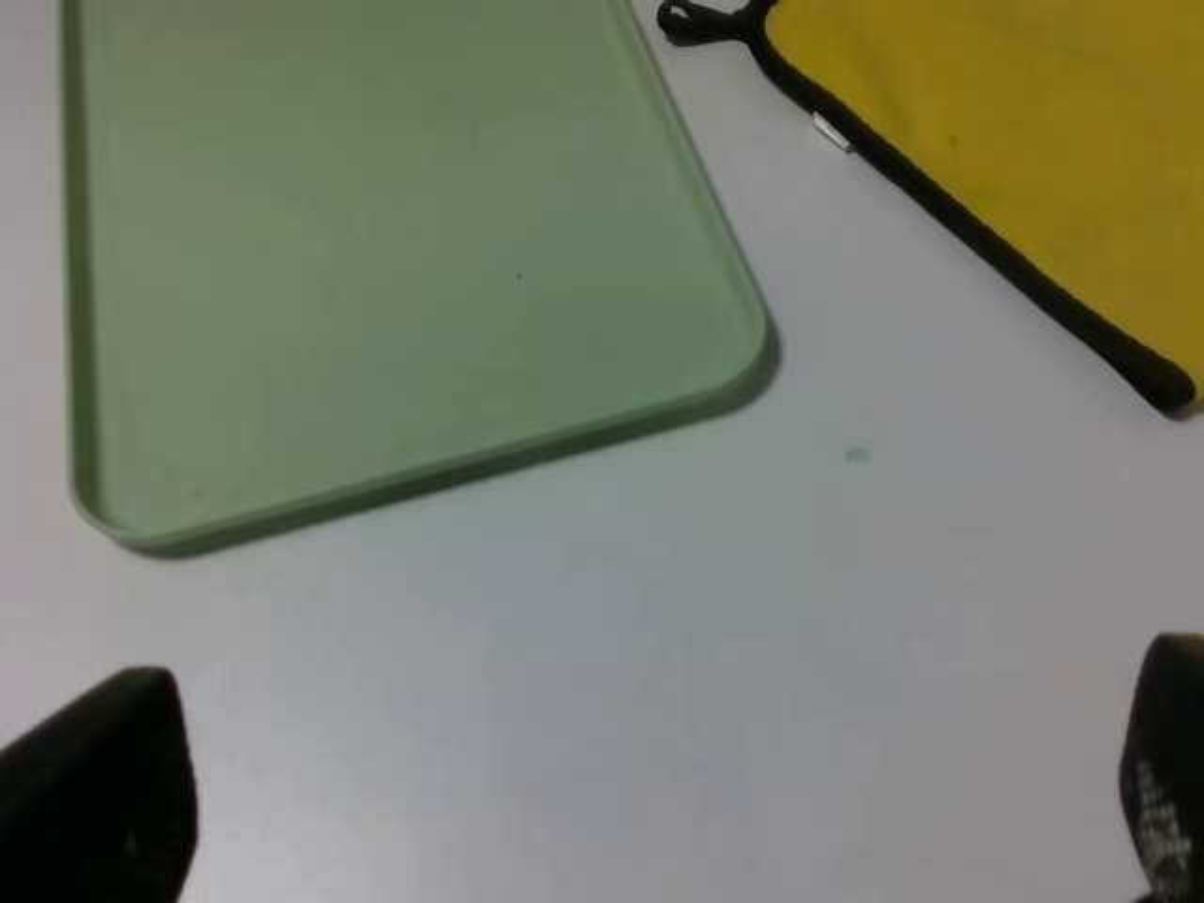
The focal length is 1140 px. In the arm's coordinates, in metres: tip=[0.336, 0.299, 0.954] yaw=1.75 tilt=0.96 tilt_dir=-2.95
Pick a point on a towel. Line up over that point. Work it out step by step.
Towel: pixel (1016, 134)
Going straight down, the gripper lands: below the picture
Gap right in the picture ≈ 0.167 m
Gap up in the picture ≈ 0.332 m
Picture right, in the arm's axes = (cos(yaw), sin(yaw)) = (cos(1.75), sin(1.75)) = (-0.178, 0.984)
Picture up, in the arm's axes = (-sin(yaw), cos(yaw)) = (-0.984, -0.178)
Move = gap right * picture right + gap up * picture up = 0.167 * (-0.178, 0.984) + 0.332 * (-0.984, -0.178) = (-0.356, 0.105) m
Goal = tip + move = (0.336, 0.299) + (-0.356, 0.105) = (-0.020, 0.404) m
Distance to move = sqrt((-0.356)^2 + 0.105^2) = 0.371 m
Lined up already (within 0.02 m)? 0.371 >= 0.02, so no
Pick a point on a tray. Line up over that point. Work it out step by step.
Tray: pixel (377, 245)
Going straight down, the gripper lands: below the picture
Gap right in the picture ≈ -0.105 m
Gap up in the picture ≈ 0.292 m
Picture right, in the arm's axes = (cos(yaw), sin(yaw)) = (cos(1.75), sin(1.75)) = (-0.178, 0.984)
Picture up, in the arm's axes = (-sin(yaw), cos(yaw)) = (-0.984, -0.178)
Move = gap right * picture right + gap up * picture up = -0.105 * (-0.178, 0.984) + 0.292 * (-0.984, -0.178) = (-0.269, -0.155) m
Goal = tip + move = (0.336, 0.299) + (-0.269, -0.155) = (0.067, 0.144) m
Distance to move = sqrt((-0.269)^2 + (-0.155)^2) = 0.310 m
Lined up already (within 0.02 m)? 0.310 >= 0.02, so no
